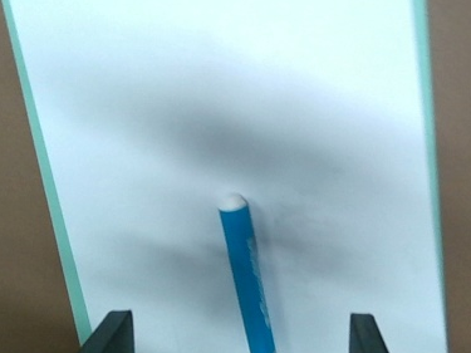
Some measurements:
| in-hand camera vertical offset from the tool axis to the blue marker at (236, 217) | up by 15 millimetres |
| end effector lateral offset to the blue marker | left by 10 millimetres |
| gripper advance to level with the blue marker | 106 millimetres |
